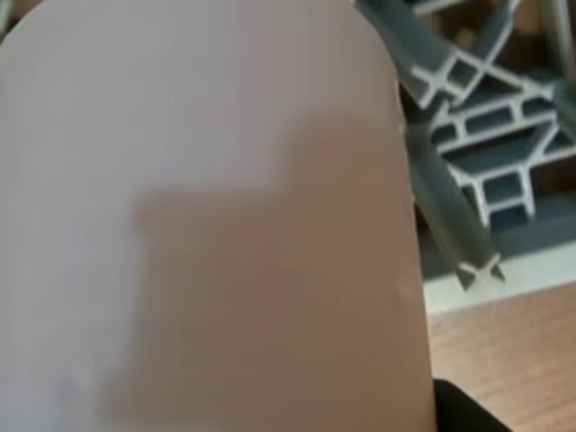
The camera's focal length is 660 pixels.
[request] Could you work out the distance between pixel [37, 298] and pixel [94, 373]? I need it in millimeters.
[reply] 12 mm
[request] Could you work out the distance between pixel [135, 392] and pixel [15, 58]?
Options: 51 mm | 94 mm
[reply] 51 mm
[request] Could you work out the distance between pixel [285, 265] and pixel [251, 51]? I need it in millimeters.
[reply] 27 mm
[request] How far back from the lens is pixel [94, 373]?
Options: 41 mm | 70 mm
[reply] 70 mm
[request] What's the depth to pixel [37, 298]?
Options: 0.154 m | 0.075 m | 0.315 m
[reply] 0.075 m
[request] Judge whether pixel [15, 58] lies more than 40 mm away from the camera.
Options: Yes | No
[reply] Yes
